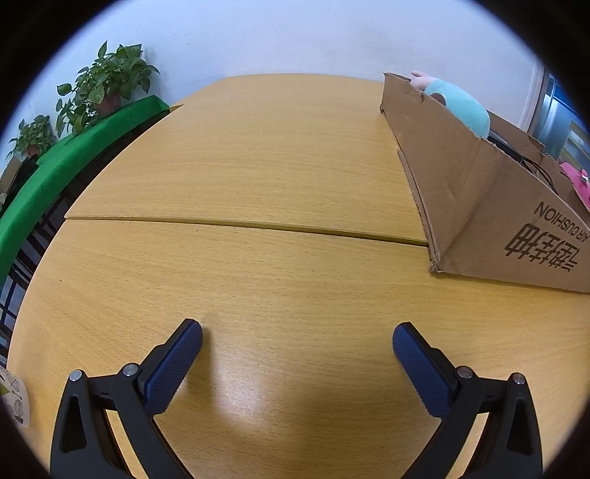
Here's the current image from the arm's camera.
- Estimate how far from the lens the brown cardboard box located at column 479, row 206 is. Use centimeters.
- 9.1 centimeters
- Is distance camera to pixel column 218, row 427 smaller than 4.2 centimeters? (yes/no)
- no
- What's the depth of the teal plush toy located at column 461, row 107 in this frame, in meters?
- 0.149 meters
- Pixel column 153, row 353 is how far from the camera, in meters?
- 0.074 meters
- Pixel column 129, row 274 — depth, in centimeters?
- 13.8 centimeters
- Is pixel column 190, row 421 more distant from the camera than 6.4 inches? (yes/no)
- no
